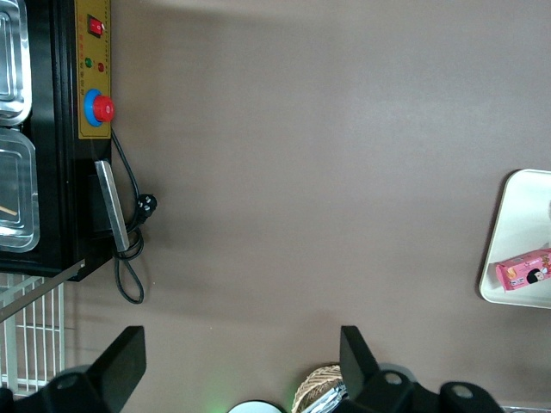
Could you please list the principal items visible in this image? Visible are a black appliance with a yellow control panel, a black power cord, clear plastic containers, a white wire rack, a woven item, a round white object, and a white tray holding a pink packet.
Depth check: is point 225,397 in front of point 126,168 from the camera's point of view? No.
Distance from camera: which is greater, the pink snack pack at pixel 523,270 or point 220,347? Point 220,347.
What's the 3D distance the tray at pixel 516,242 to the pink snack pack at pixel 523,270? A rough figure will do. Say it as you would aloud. Six centimetres.
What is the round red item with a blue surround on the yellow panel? A push button or knob
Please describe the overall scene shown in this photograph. The view looks down on a plain, greyish-beige surface that is mostly empty in the middle. Several objects sit around its edges, some of them cut off by the frame. Dark gripper parts intrude along the bottom of the image.
